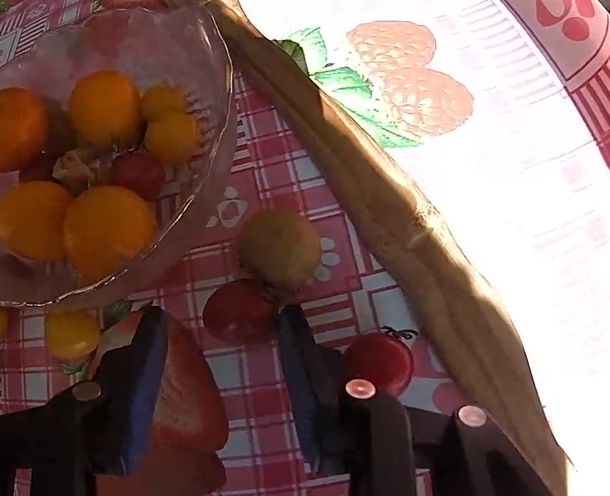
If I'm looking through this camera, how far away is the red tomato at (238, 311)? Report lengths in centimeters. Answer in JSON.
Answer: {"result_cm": 12}
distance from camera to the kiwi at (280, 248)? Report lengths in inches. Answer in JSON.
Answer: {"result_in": 5}
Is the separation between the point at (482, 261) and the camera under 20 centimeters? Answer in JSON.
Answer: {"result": true}
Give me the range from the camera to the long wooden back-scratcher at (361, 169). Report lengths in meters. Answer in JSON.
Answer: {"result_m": 0.14}
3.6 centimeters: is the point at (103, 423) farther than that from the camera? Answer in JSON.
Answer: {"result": true}
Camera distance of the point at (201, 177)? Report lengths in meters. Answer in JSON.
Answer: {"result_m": 0.10}
